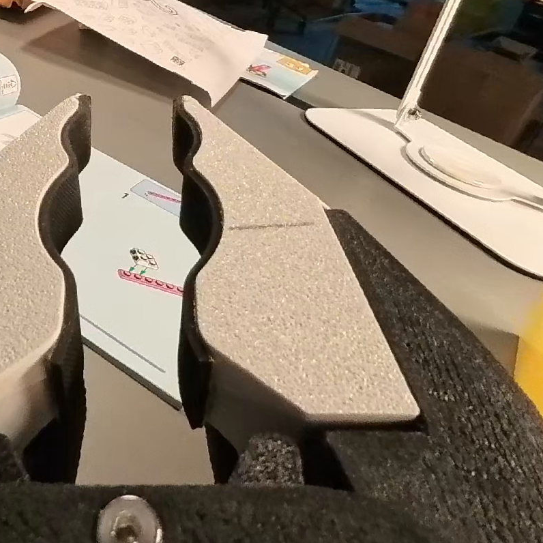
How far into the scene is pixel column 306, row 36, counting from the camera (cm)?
About 381.0 cm from the camera.
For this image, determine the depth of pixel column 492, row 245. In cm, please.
40.5 cm from the camera.
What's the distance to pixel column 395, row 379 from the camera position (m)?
Pixel column 395, row 379 sits about 0.078 m away.
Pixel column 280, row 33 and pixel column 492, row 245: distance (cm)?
About 377.1 cm apart.
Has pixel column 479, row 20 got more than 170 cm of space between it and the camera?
yes
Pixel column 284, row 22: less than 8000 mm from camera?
yes
